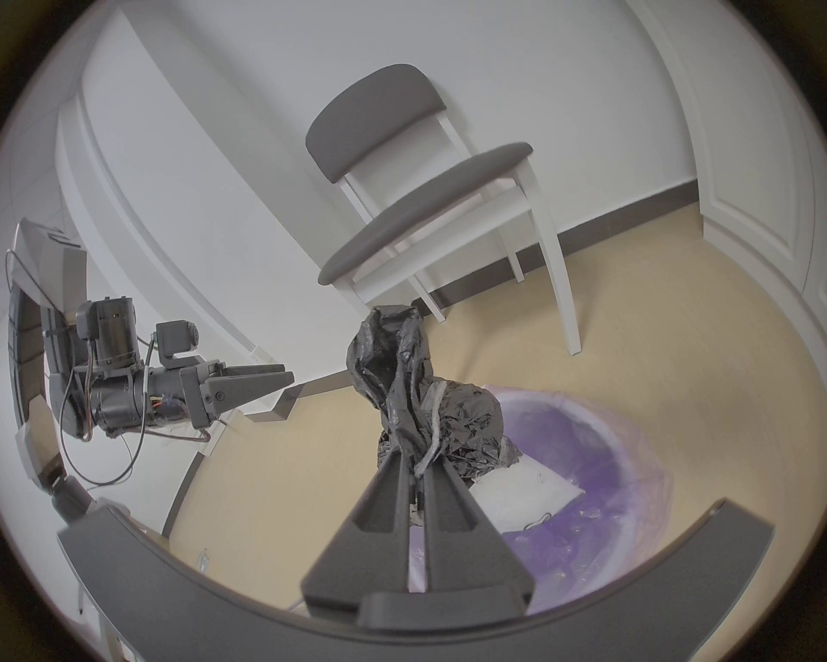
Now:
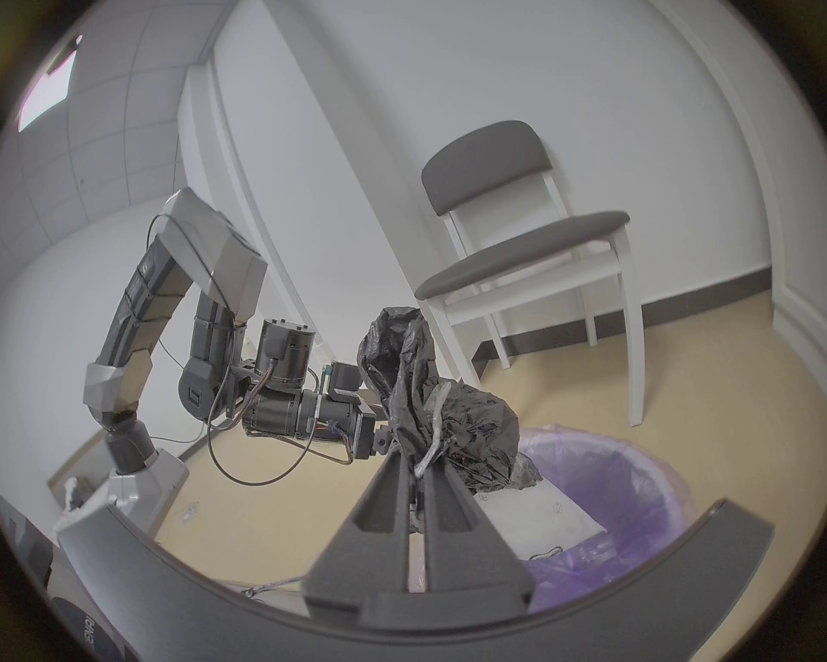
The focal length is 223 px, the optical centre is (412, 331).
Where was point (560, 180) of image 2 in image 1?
[456, 119]
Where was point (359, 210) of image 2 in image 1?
[243, 200]
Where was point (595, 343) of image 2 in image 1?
[522, 278]
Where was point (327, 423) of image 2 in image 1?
moved
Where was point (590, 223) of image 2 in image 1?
[488, 162]
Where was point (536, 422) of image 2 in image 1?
[479, 369]
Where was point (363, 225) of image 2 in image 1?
[252, 215]
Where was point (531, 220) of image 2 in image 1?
[433, 167]
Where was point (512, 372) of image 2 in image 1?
[448, 324]
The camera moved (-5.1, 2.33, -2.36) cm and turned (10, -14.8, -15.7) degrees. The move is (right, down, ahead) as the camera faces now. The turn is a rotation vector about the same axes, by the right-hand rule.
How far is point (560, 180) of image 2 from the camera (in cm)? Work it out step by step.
In image 1: (456, 119)
Lens distortion: too large to triangulate
Depth ≈ 51.2 cm
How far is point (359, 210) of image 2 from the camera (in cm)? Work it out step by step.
In image 1: (243, 200)
Lens distortion: too large to triangulate
Depth ≈ 60.7 cm
